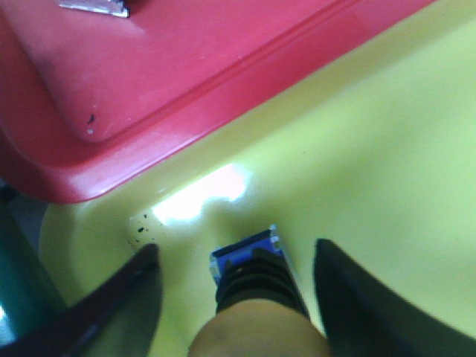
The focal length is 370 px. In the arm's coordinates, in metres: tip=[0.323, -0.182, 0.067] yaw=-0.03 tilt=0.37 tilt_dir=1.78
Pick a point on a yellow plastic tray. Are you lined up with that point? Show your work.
Yellow plastic tray: at (358, 158)
Going straight down, the gripper lands at: (244, 270)
Error right in the picture ~ 0.047 m
Error up in the picture ~ 0.036 m
Picture right, in the arm's axes = (cos(yaw), sin(yaw)) = (cos(-0.03), sin(-0.03)) = (1.000, -0.030)
Picture up, in the arm's axes = (-sin(yaw), cos(yaw)) = (0.030, 1.000)
Move = error right * picture right + error up * picture up = 0.047 * (1.000, -0.030) + 0.036 * (0.030, 1.000) = (0.048, 0.035) m
Target = tip + move = (0.323, -0.182) + (0.048, 0.035) = (0.371, -0.147) m
Distance to move = sqrt(0.048**2 + 0.035**2) = 0.059 m
Lined up (within 0.02 m)? 0.059 >= 0.02, so no
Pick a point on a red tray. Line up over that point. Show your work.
Red tray: at (105, 94)
Going straight down, the gripper lands at: (244, 270)
Error right in the picture ~ -0.068 m
Error up in the picture ~ 0.068 m
Picture right, in the arm's axes = (cos(yaw), sin(yaw)) = (cos(-0.03), sin(-0.03)) = (1.000, -0.030)
Picture up, in the arm's axes = (-sin(yaw), cos(yaw)) = (0.030, 1.000)
Move = error right * picture right + error up * picture up = -0.068 * (1.000, -0.030) + 0.068 * (0.030, 1.000) = (-0.066, 0.070) m
Target = tip + move = (0.323, -0.182) + (-0.066, 0.070) = (0.257, -0.112) m
Distance to move = sqrt((-0.066)**2 + 0.070**2) = 0.096 m
Lined up already (within 0.02 m)? 0.096 >= 0.02, so no
